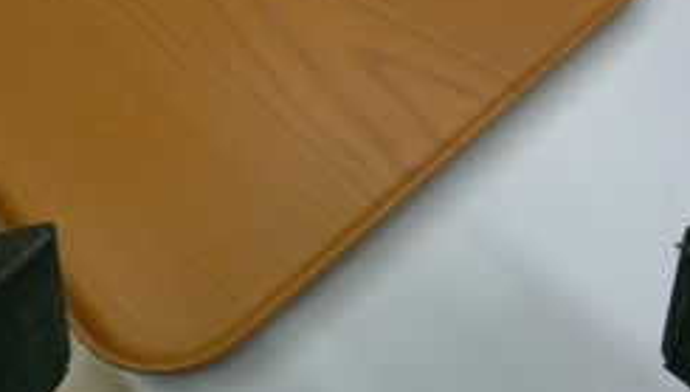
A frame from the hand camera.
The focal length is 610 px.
What's the spatial distance between point (421, 263) and point (443, 54)? Measure in millimetres.
About 88 mm, straight-line.
is point (421, 263) behind point (226, 83) depth-wise
(Y/N)
N
Which one is more in the foreground, point (432, 38) or point (249, 266)?
Point (249, 266) is nearer the lens.
Looking at this photo, is point (443, 54) or point (325, 210) farther from where the picture was taken?
Point (443, 54), I'd say.
